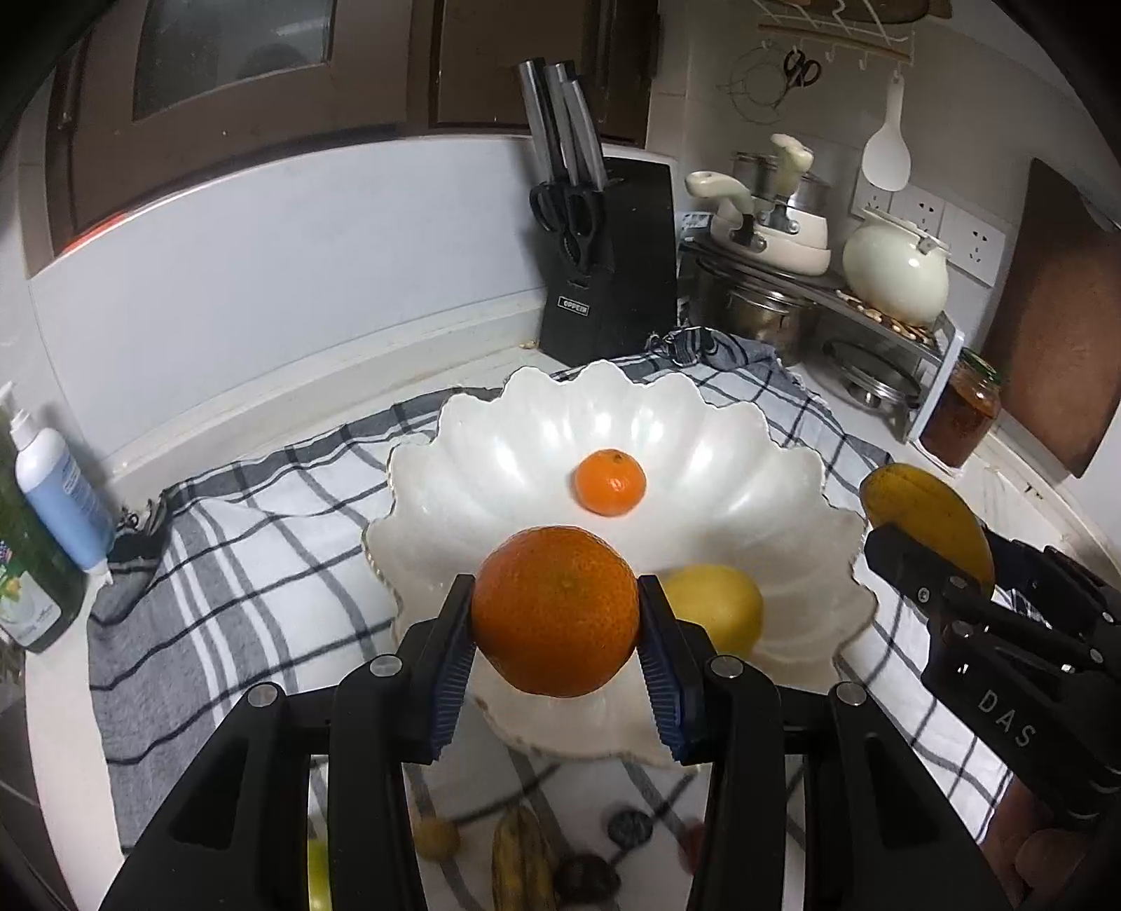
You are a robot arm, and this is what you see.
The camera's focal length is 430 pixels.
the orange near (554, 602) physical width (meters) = 0.040
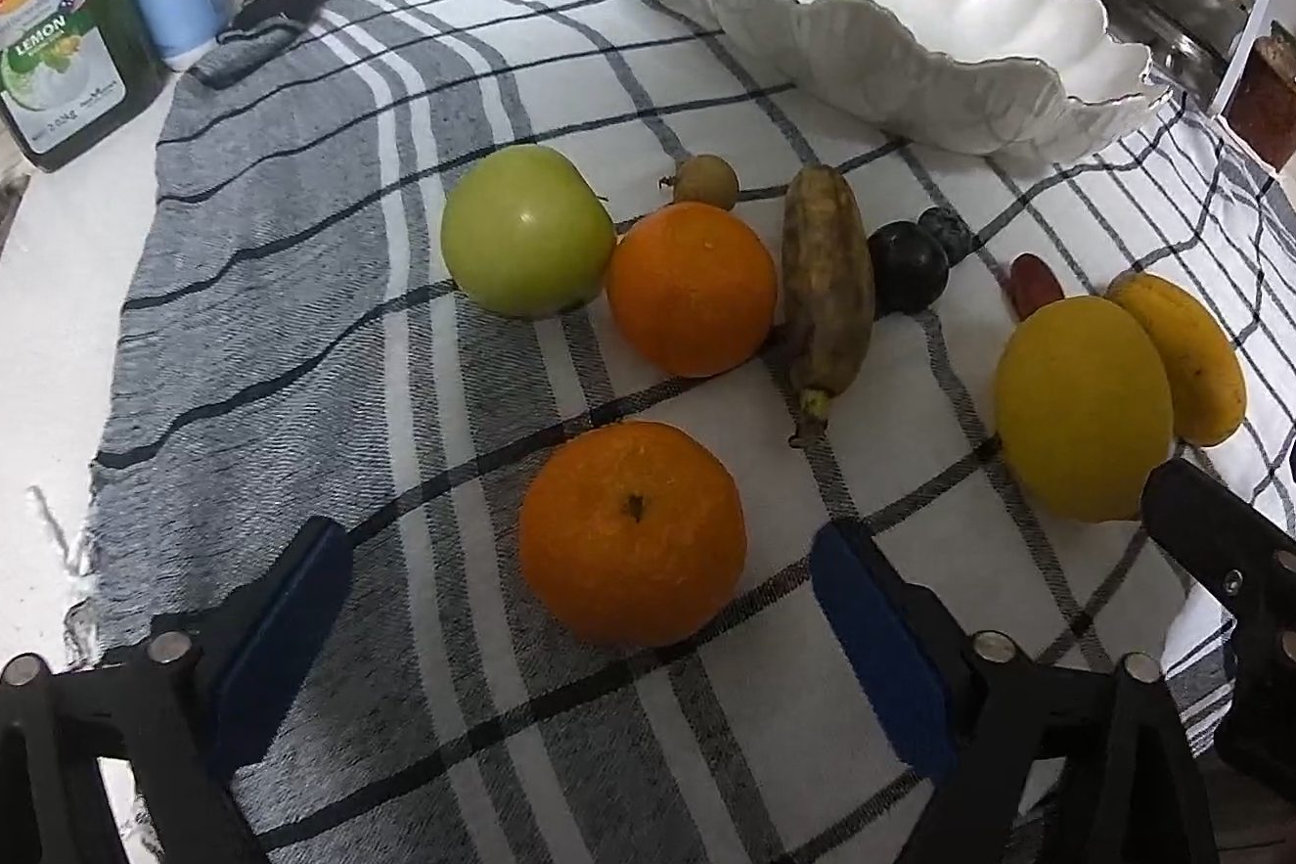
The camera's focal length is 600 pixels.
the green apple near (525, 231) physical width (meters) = 0.043
